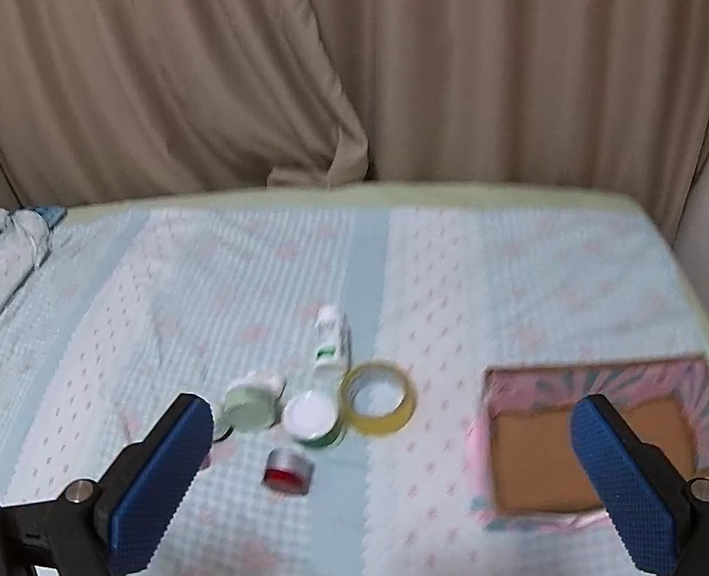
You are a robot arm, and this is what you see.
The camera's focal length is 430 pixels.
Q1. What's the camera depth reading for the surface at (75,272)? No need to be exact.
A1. 32 inches

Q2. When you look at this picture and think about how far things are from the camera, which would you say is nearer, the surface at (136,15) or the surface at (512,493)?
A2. the surface at (512,493)

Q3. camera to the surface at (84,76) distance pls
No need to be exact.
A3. 31 inches

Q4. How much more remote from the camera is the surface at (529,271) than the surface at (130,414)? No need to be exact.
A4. 5 inches

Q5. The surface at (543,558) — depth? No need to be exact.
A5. 14 inches

